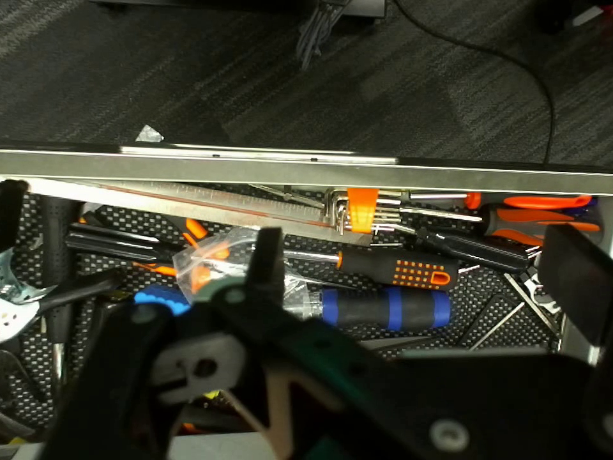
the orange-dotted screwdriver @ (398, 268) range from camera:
40 centimeters
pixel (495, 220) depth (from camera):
39 centimeters
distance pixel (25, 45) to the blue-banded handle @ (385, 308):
112 centimeters
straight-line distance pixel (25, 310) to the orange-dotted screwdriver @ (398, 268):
30 centimeters
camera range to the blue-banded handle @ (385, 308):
40 centimeters
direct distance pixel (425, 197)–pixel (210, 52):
91 centimeters
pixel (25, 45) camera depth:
112 centimeters
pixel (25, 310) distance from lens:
39 centimeters
